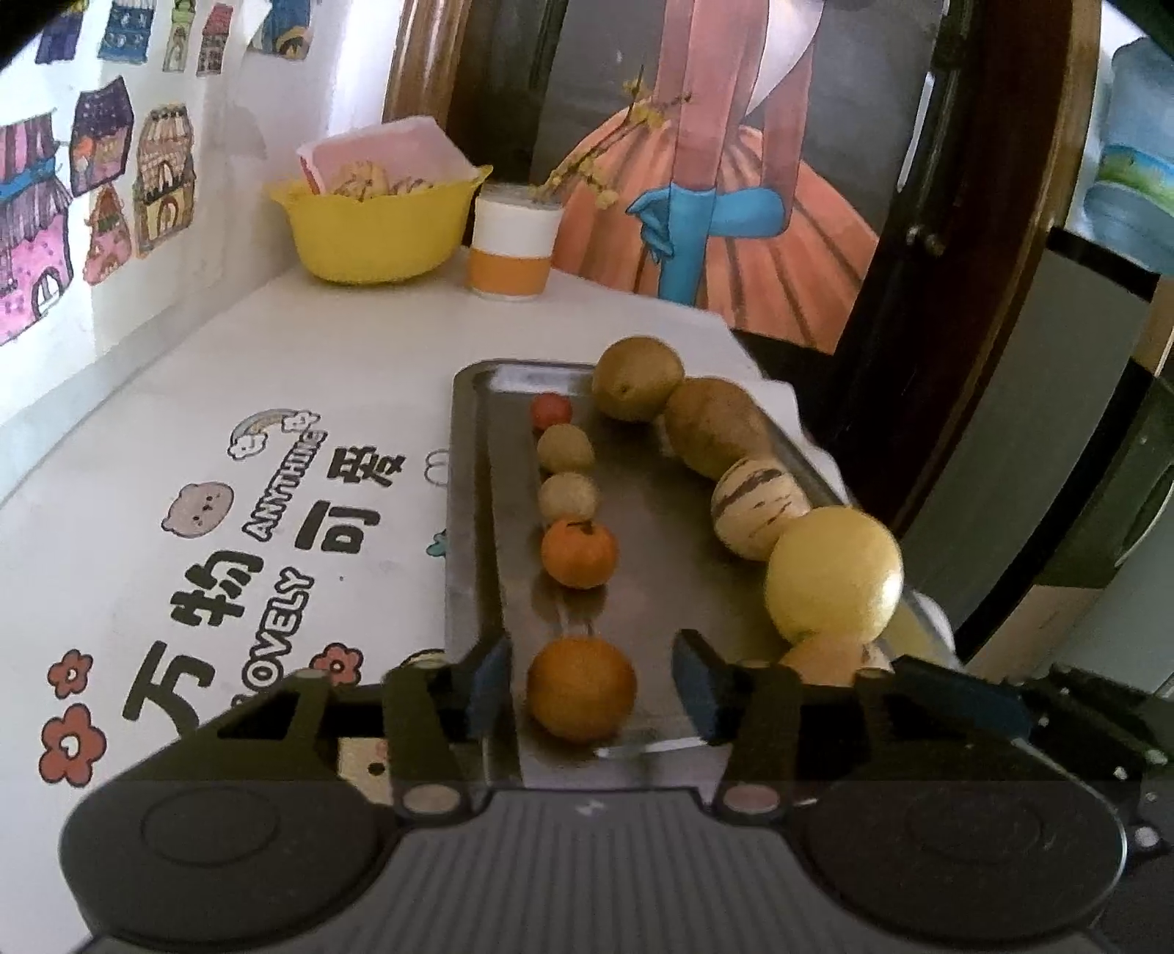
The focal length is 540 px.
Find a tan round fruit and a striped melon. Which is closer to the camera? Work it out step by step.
Tan round fruit: at (833, 571), depth ≈ 18.4 cm
Striped melon: at (756, 498), depth ≈ 22.5 cm
Depths: 18.4 < 22.5
Closer: tan round fruit
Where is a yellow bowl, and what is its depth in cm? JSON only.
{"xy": [381, 240], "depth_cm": 40.3}
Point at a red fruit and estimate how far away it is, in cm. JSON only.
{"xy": [552, 409], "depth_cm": 29.7}
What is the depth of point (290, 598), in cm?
17.8
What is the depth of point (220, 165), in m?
0.292
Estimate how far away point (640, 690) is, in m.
0.183
